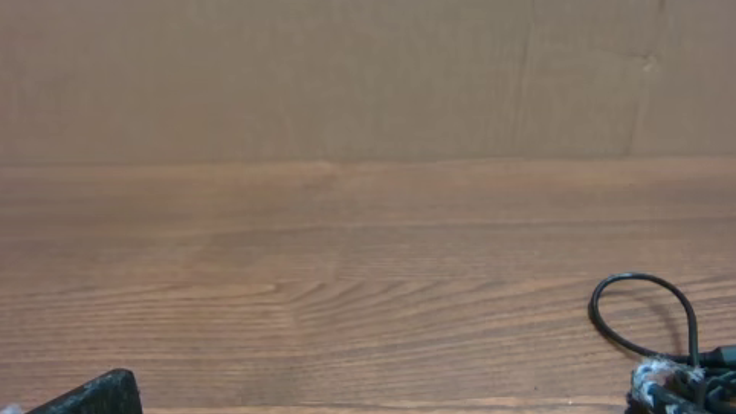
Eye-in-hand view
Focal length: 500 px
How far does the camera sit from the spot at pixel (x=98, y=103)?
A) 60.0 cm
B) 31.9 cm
A) 60.0 cm
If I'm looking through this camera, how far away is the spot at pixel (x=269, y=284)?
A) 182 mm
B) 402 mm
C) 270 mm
B) 402 mm
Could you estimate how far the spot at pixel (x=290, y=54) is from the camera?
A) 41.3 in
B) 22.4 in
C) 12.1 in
B) 22.4 in
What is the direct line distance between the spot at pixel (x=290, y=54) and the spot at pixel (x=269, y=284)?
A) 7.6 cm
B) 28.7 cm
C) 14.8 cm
B) 28.7 cm
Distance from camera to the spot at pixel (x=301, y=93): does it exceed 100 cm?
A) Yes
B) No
B) No
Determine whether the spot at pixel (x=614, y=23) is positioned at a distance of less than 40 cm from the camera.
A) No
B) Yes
A) No
